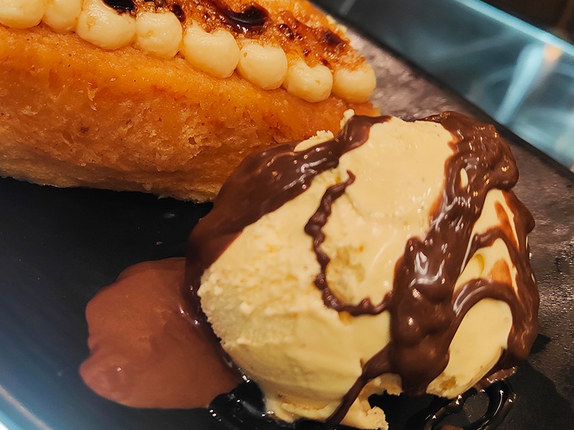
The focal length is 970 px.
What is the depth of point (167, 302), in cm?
18.3
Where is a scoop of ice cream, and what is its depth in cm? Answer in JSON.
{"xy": [370, 266], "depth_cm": 16.7}
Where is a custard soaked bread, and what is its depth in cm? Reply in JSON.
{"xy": [122, 59], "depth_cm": 19.5}
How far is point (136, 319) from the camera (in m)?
0.177
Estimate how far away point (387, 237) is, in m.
0.169
